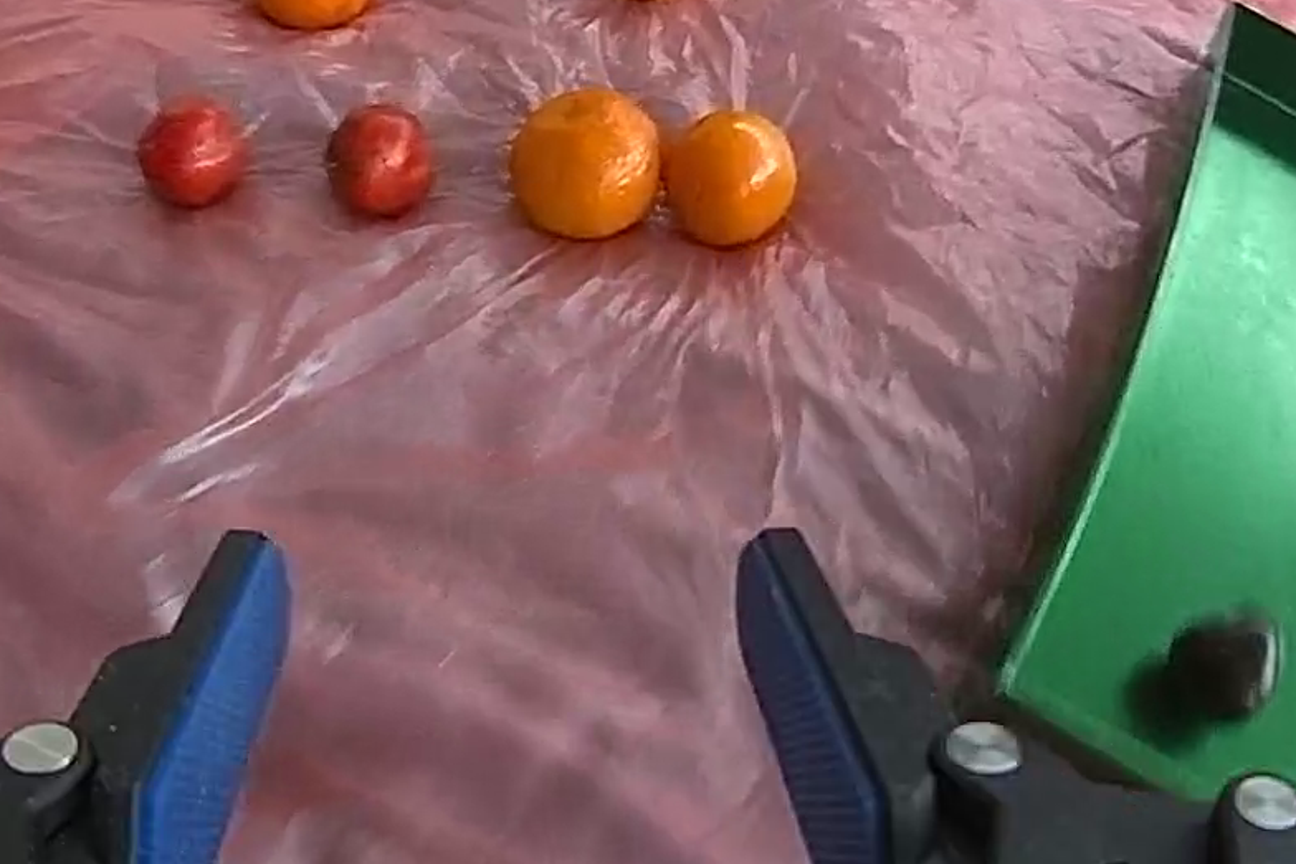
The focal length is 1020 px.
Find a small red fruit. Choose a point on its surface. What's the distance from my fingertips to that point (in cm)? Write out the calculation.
Where the fingertips would meet: pixel (519, 566), depth ≈ 12.9 cm
Small red fruit: pixel (187, 152), depth ≈ 29.4 cm
Ahead = object depth - fingertip depth = 29.4 - 12.9 = 16.5 cm
Right of the fingertips ≈ -9.8 cm
Down from the fingertips ≈ -7.7 cm
Distance = sqrt(ahead^2 + right^2 + down^2) = sqrt(16.5^2 + (-9.8)^2 + (-7.7)^2) = 20.7 cm
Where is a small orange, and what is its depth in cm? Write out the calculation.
Pixel: (590, 144)
Edge pixels: (509, 164), (660, 164)
Span in the image = 660 - 509 = 151 px
Actual span ≈ 4.2 cm
Depth = focal length * actual span / span in the image = 1020 * 4.2 / 151 = 28.4 cm
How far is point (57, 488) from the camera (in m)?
0.230
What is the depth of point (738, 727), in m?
0.186
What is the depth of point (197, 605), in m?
0.101
